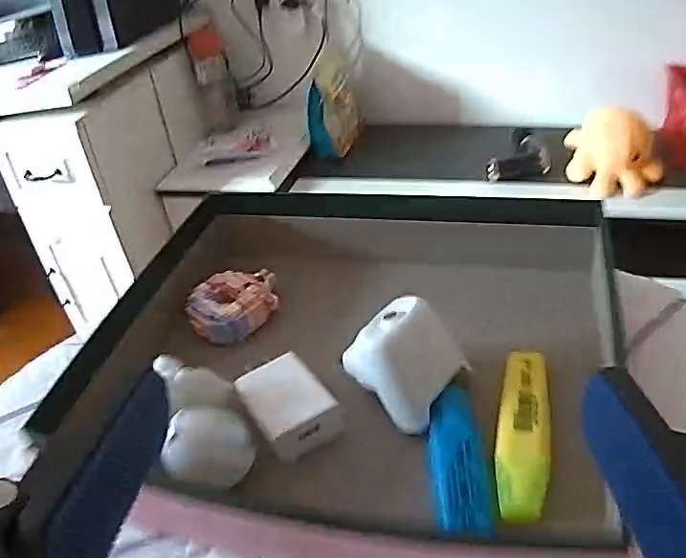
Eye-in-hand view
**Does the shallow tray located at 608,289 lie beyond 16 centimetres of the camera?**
yes

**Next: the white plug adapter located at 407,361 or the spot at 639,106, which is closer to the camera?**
the white plug adapter located at 407,361

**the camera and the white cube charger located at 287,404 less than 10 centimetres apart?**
no

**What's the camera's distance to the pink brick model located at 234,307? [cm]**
about 36.8 centimetres

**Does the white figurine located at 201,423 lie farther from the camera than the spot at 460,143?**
no

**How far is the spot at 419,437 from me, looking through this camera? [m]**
about 0.299 metres

